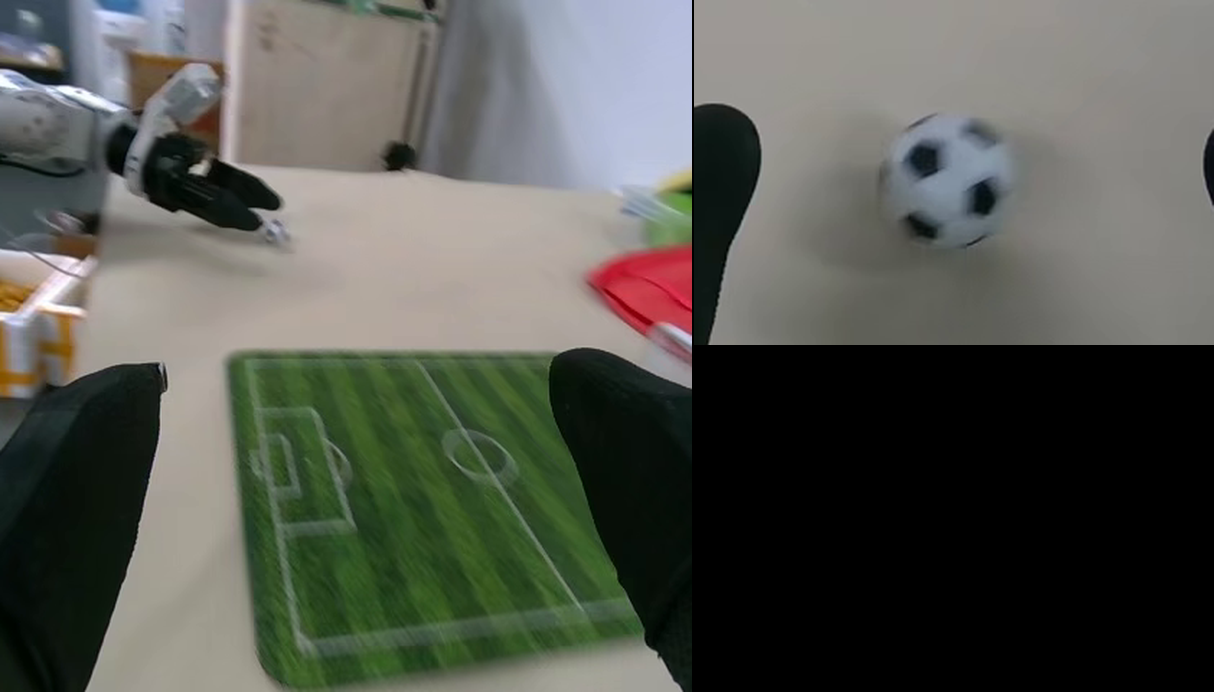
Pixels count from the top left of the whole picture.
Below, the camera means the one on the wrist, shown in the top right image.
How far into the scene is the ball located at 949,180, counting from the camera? 11.7 centimeters
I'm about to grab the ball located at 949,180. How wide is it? 2.1 centimeters
